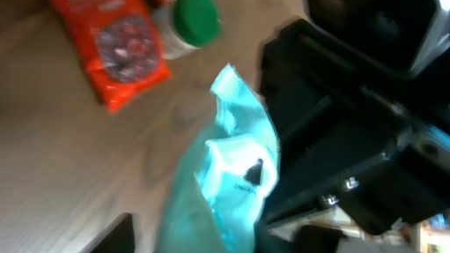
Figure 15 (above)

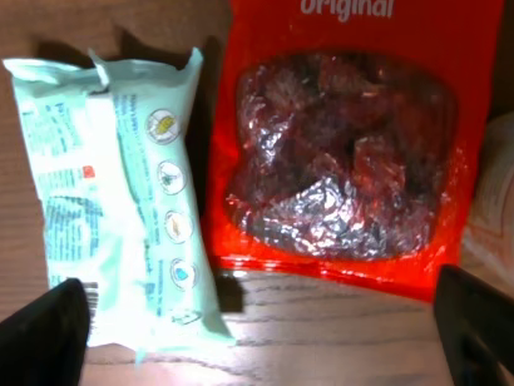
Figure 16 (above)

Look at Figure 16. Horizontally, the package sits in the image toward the left.
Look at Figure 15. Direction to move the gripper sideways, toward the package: left.
